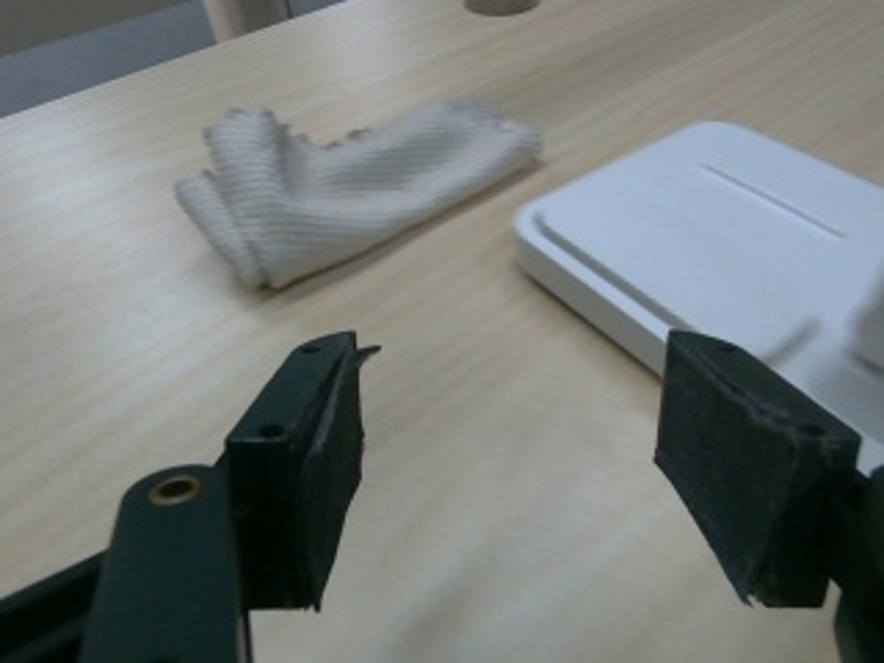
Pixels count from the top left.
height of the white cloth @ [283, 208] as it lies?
It stands 4.4 cm high.
